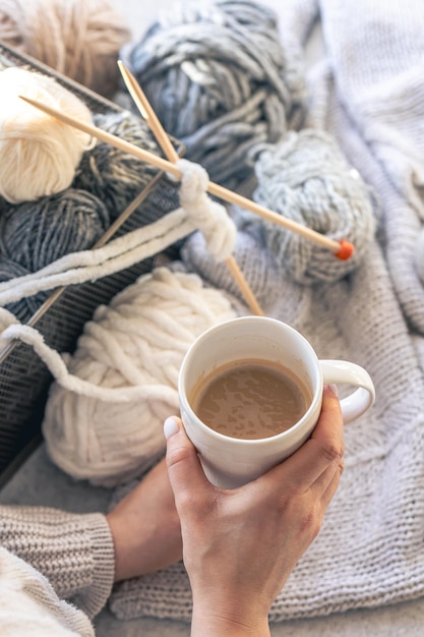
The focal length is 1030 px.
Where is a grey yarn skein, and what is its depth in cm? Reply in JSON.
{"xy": [312, 205], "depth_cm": 76.9}
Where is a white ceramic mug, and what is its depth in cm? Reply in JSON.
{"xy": [263, 347], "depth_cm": 57.9}
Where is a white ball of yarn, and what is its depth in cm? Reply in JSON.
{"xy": [124, 363], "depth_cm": 72.5}
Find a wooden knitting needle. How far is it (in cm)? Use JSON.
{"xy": [212, 186], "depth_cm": 70.4}
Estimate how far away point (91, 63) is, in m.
0.866
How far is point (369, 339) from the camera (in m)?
0.788
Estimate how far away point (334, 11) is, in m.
0.938
